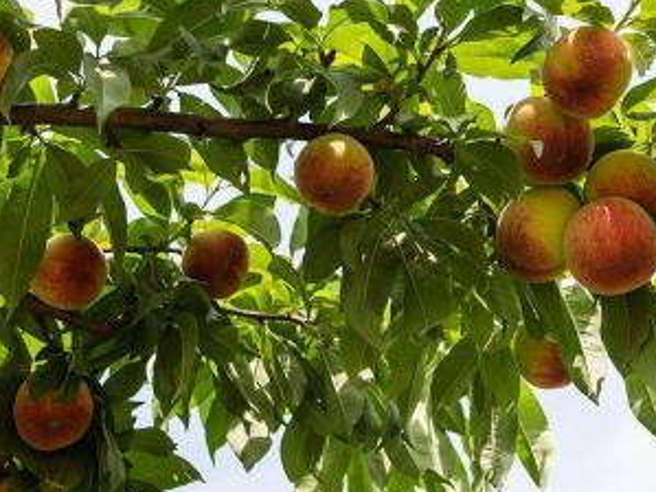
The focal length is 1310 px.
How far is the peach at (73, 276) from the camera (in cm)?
238.5
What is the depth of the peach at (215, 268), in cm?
249.6
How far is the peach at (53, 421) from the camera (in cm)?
230.9
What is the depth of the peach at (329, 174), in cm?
213.1
